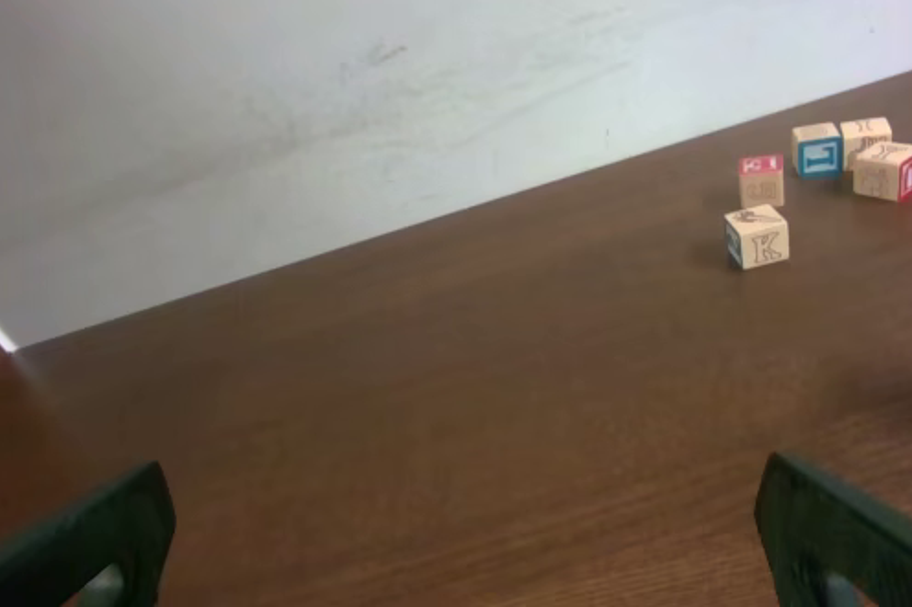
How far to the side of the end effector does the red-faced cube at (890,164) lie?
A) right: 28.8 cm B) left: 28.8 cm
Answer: A
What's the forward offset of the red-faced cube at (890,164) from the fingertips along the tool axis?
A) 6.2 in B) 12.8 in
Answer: B
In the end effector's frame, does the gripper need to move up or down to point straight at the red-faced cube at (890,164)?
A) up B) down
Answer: B
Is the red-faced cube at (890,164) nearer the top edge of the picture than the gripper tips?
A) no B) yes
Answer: B
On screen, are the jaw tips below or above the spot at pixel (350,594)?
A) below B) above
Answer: B
